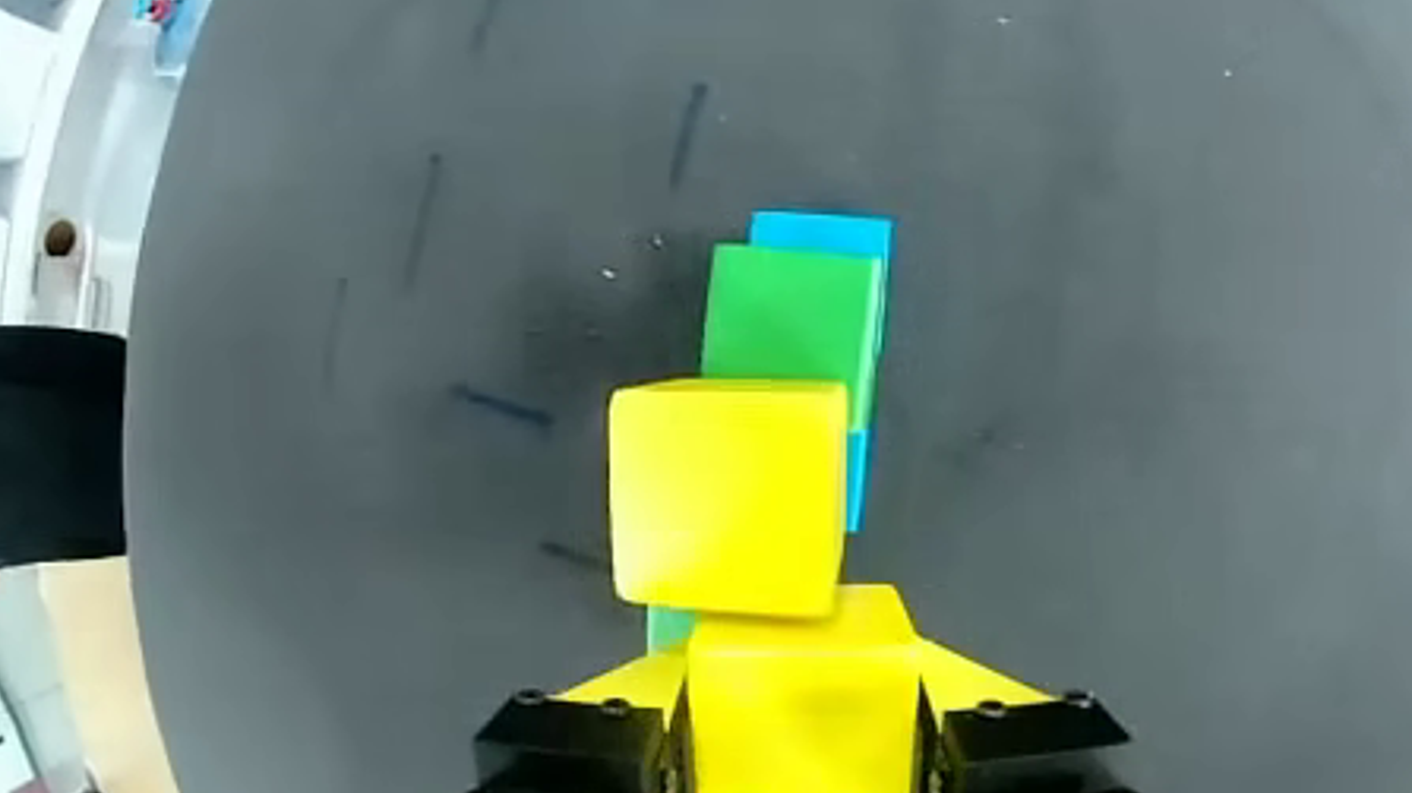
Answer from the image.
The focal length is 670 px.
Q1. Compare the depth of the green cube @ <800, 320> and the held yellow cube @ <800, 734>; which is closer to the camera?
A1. the held yellow cube

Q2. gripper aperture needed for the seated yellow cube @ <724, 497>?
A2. 1.2 in

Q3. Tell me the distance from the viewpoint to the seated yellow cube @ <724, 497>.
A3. 3.4 in

